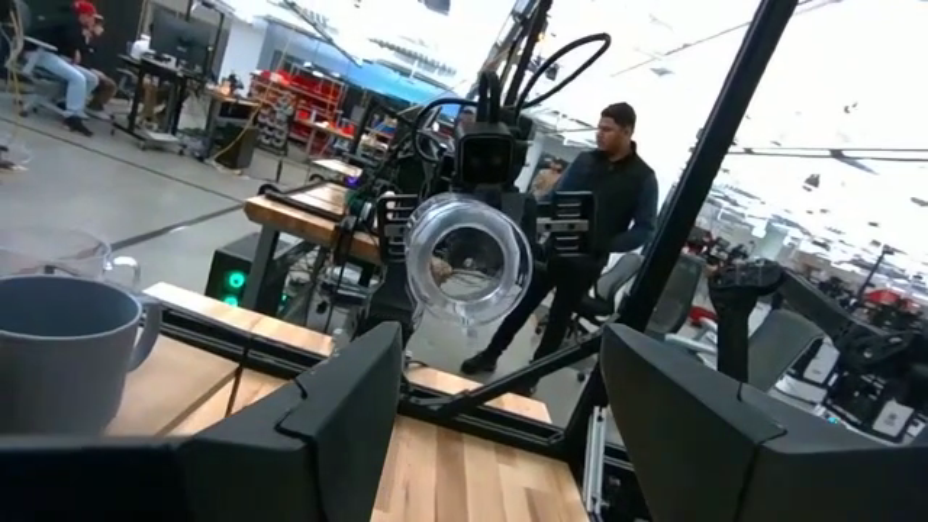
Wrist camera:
How much should the hand move in the plane at right angles to the fingers to point right at the grey-blue mug?
Answer:
For the TCP to aim directly at the grey-blue mug, the required in-plane correction is 23.2 cm left and 7.9 cm down.
From the fingertips, how far forward (along the gripper axis) is the grey-blue mug?
Answer:
The approach depth from the fingertips to the grey-blue mug is about 13.2 cm.
